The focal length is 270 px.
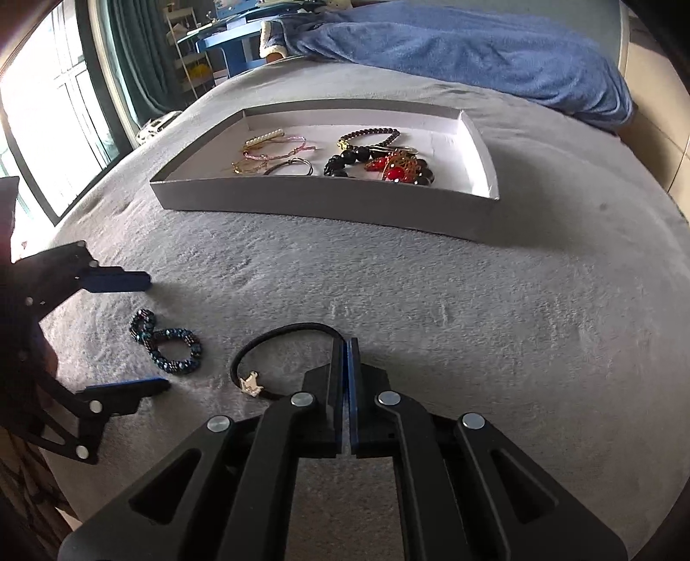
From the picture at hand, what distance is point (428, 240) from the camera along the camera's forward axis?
0.17m

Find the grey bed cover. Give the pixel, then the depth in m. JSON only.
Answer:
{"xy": [475, 324], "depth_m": 0.129}

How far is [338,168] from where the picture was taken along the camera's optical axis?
0.21m

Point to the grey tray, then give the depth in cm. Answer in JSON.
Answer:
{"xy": [328, 203], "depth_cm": 17.0}

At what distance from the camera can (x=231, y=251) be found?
0.570 ft

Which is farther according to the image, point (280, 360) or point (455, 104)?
point (455, 104)

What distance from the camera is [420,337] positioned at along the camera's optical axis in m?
0.13

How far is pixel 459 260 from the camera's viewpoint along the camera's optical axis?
15.5 centimetres

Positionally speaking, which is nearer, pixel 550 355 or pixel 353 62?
pixel 550 355

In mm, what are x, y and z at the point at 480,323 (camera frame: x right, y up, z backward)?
(75, -22, -128)

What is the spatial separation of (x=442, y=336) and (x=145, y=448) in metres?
0.17

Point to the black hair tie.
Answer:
(288, 345)

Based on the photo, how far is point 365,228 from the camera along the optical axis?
17.6 centimetres

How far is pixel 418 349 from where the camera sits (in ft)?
0.41

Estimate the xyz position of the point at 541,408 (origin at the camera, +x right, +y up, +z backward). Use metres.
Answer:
(0.101, -0.063, -0.095)

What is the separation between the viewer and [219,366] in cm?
12.4

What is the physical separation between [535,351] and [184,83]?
2.38m

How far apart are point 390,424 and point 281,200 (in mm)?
157

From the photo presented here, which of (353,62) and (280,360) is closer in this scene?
(280,360)

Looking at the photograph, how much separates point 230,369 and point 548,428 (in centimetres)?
16.7
